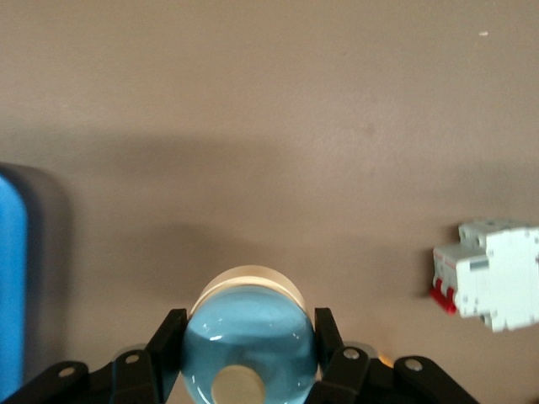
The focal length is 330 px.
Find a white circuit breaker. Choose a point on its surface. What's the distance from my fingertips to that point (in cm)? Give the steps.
Where the fingertips would meet: at (249, 321), depth ≈ 16.4 cm
White circuit breaker: at (491, 273), depth ≈ 23.7 cm
Ahead = object depth − fingertip depth = 23.7 − 16.4 = 7.3 cm
Right of the fingertips ≈ 17.2 cm
Down from the fingertips ≈ -0.8 cm
Straight-line distance = √(ahead² + right² + down²) = √(7.3² + 17.2² + (-0.8)²) = 18.7 cm
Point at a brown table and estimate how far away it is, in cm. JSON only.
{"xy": [269, 108], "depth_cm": 24.7}
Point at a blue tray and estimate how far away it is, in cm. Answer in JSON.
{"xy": [10, 279], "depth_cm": 23.6}
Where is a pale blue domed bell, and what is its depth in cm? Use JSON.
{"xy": [249, 344], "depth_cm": 12.1}
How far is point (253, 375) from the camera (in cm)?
11.6
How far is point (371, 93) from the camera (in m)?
0.246
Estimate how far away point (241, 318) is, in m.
0.125
